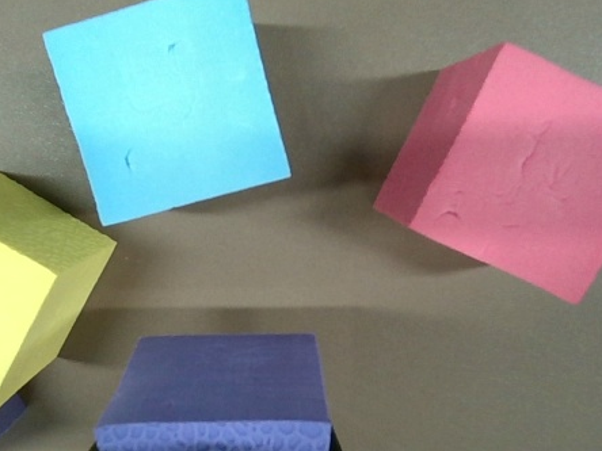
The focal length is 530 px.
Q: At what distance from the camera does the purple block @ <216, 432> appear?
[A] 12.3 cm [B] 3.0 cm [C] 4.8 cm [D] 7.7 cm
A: A
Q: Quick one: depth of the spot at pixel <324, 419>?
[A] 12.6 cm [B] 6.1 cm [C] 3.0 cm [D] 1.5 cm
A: A
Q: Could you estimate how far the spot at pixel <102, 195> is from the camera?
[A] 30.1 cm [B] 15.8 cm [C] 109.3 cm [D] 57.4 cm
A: B
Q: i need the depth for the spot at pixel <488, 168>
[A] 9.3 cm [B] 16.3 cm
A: B
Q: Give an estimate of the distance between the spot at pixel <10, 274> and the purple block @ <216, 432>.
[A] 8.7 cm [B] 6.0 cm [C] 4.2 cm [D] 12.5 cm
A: A
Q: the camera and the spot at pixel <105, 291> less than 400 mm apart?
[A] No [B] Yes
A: B
